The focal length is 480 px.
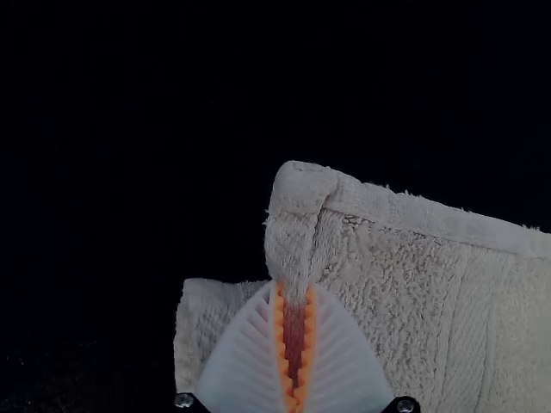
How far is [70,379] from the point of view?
0.162 m

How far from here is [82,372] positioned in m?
0.165

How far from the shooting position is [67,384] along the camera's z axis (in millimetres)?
161

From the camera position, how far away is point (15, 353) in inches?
6.26

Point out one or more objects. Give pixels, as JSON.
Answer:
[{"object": "towel", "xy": [397, 284]}]
